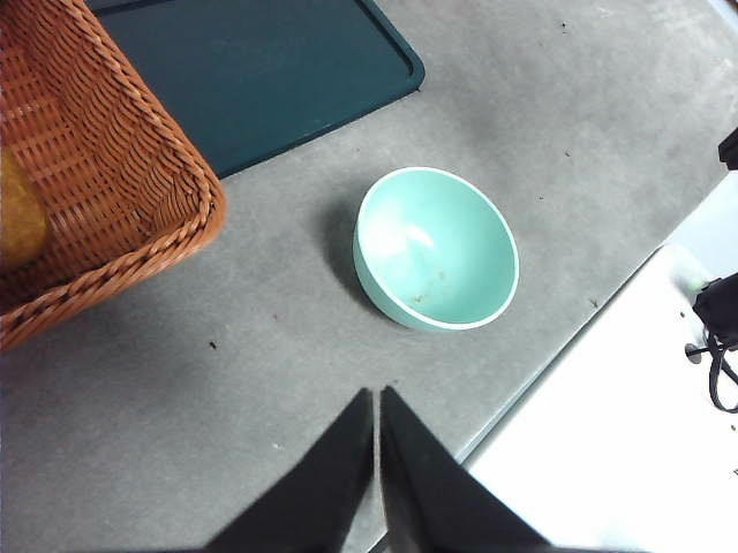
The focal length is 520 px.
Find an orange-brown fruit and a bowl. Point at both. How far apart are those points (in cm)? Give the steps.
Orange-brown fruit: pixel (17, 218), depth ≈ 25.7 cm
Bowl: pixel (437, 247), depth ≈ 40.6 cm
Offset in the image plane ≈ 22.2 cm
Depth offset = 40.6 - 25.7 = 14.9 cm
Total distance = √(offset in the image plane² + depth offset²) = √(22.2² + 14.9²) = 26.7 cm
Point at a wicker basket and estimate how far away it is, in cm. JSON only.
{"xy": [105, 173], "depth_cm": 32.9}
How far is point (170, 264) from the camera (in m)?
0.27
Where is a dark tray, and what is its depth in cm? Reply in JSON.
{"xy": [255, 69], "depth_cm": 41.4}
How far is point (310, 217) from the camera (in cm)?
38.3
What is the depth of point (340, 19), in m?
0.47
